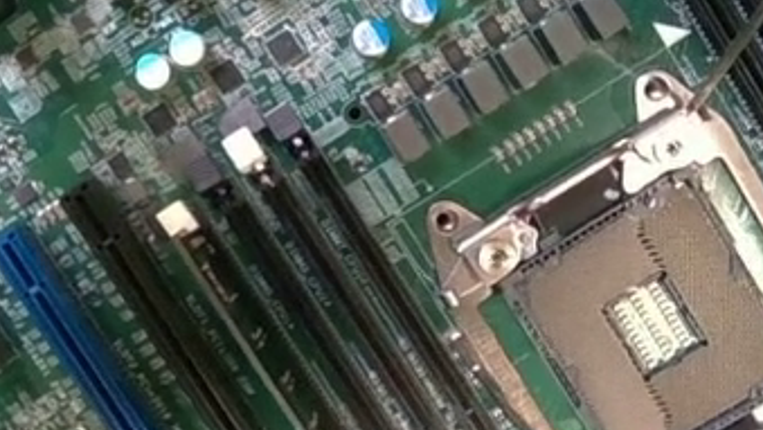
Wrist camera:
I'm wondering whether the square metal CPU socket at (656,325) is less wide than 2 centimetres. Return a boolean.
False
